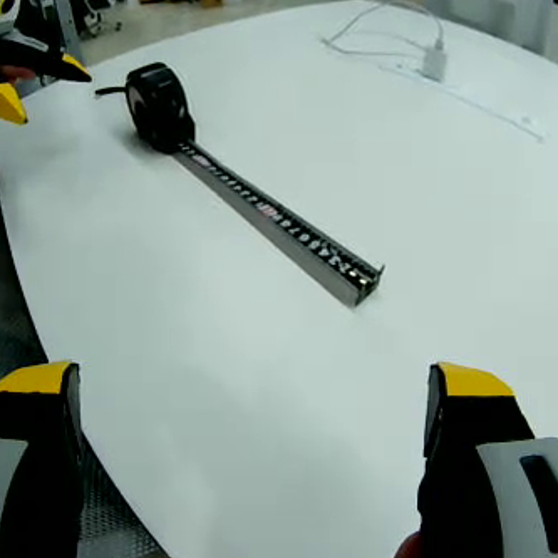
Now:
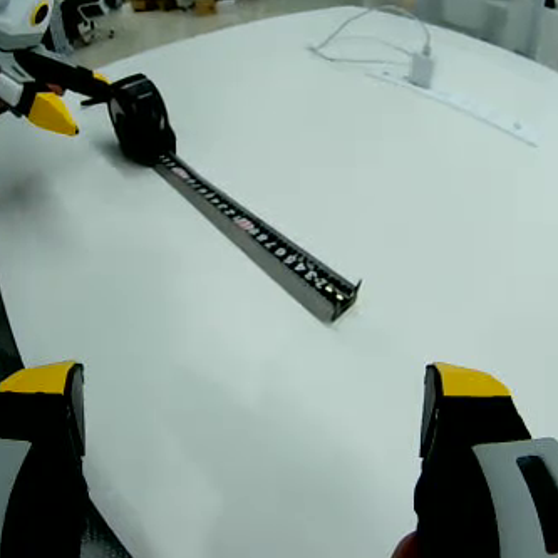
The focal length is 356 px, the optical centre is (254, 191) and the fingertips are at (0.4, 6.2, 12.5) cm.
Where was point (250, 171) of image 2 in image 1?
[270, 159]
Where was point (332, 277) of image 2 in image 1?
[356, 262]
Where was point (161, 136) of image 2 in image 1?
[180, 124]
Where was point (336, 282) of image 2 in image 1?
[360, 267]
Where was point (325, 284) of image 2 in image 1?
[349, 268]
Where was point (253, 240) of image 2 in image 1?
[277, 226]
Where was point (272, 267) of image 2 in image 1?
[296, 252]
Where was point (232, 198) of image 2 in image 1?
[253, 185]
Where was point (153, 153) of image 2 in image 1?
[172, 141]
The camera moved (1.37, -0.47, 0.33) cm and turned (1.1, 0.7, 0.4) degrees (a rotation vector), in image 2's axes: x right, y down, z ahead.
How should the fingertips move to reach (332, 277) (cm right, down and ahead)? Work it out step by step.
Match in image 1: (356, 262)
Lens distortion: small
Corrected for the turn = (356, 262) rotated by (-1.1, -0.7, -0.4) degrees = (352, 268)
Parallax in x = 352 − 332 = 20 px
Pixels from centre = 352 − 254 = 98 px
Depth = (focal length × move right − pixels from centre × move ahead) / parallax = (356 × 1.37 − 98 × 0.33) / 20 = (487.72 − 32.34) / 20 = 455.38 / 20 = 22.8 cm
Right of the camera ≈ 5.2 cm
Down from the camera ≈ 5.7 cm
From the fingertips = (right, down, depth) − fingertips = (5.2, 5.7, 22.8) − (0.4, 6.2, 12.5) = (4.8, -0.5, 10.3) cm
Would the fingertips close on that exact spot? no
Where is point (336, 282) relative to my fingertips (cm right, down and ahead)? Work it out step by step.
Match in image 1: (360, 267)
Lens distortion: small
Corrected for the turn = (360, 267) rotated by (-1.1, -0.7, -0.4) degrees = (356, 273)
Parallax in x = 356 − 336 = 20 px
Pixels from centre = 356 − 254 = 102 px
Depth = (focal length × move right − pixels from centre × move ahead) / parallax = (356 × 1.37 − 102 × 0.33) / 20 = (487.72 − 33.66) / 20 = 454.06 / 20 = 22.7 cm
Right of the camera ≈ 5.5 cm
Down from the camera ≈ 6.1 cm
From the fingertips = (right, down, depth) − fingertips = (5.5, 6.1, 22.7) − (0.4, 6.2, 12.5) = (5.1, -0.1, 10.2) cm
Would the fingertips close on that exact spot? no
